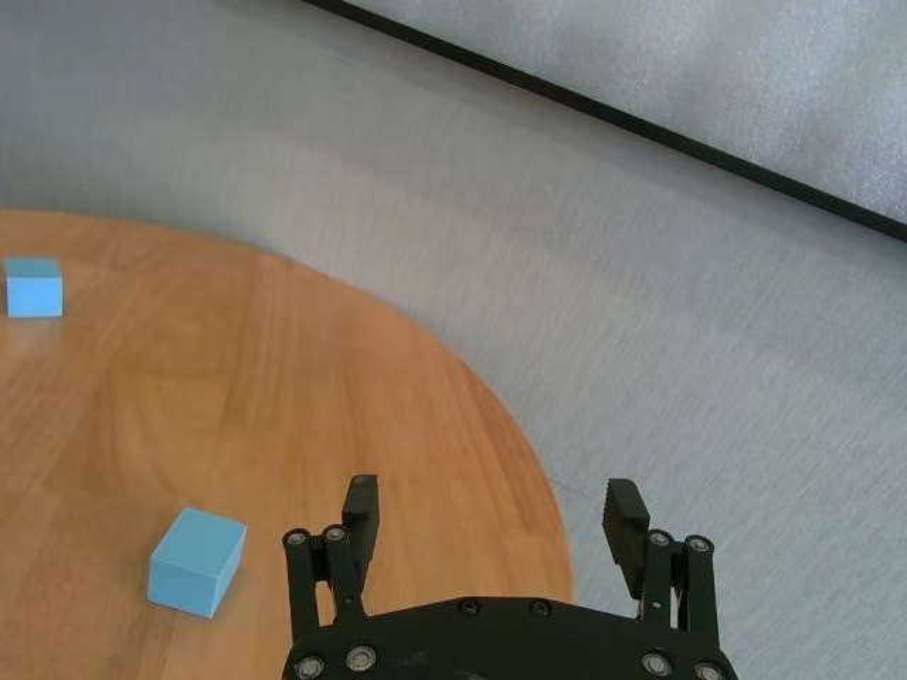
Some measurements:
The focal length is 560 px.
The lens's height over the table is 0.253 meters.
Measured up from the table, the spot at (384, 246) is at 0.055 meters.
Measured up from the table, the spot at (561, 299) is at 0.078 meters.
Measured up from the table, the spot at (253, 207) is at 0.036 meters.
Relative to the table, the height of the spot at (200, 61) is 0.154 meters.
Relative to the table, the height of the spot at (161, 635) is 0.000 meters.
